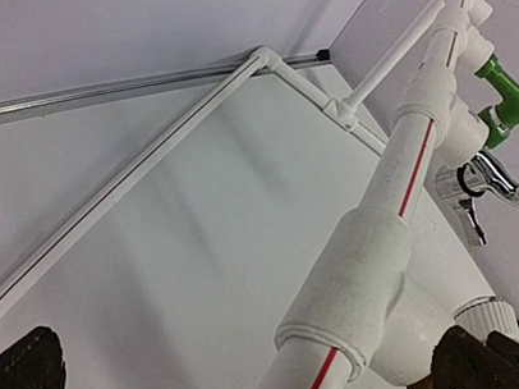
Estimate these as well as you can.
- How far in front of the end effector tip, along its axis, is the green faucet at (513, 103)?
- Looks like 278 millimeters.
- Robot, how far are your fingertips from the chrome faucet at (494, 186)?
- The gap is 234 millimeters.
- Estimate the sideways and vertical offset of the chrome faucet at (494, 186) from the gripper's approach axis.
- Go 162 millimeters right and 57 millimeters down.
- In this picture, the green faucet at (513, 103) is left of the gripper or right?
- Hmm, right.
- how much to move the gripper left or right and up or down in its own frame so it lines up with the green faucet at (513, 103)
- It's 246 millimeters right and 43 millimeters down in the gripper's frame.
